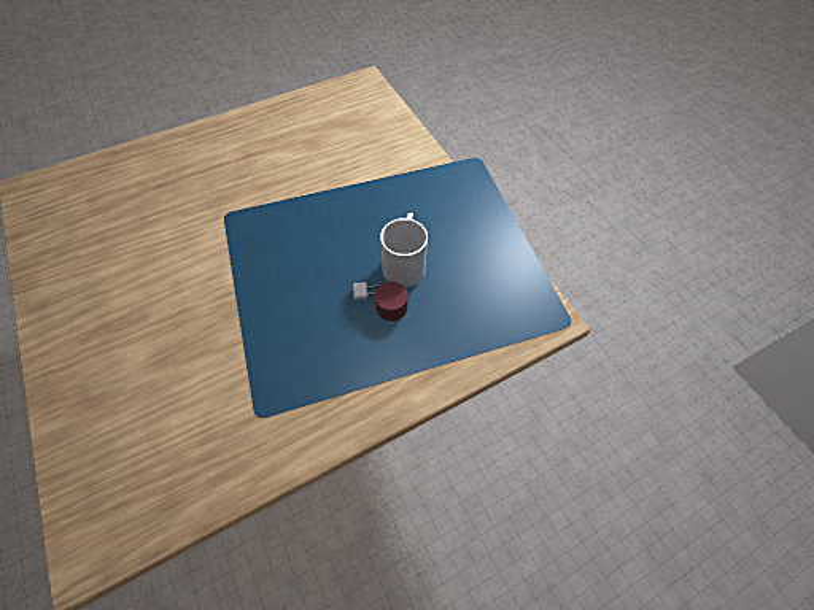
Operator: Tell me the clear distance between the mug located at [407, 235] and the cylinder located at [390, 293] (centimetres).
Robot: ~1.4 cm
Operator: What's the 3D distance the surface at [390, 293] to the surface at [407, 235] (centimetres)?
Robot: ~10.8 cm
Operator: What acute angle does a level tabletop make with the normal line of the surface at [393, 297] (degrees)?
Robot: ~90°
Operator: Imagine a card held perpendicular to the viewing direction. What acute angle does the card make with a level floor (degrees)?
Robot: ~30°
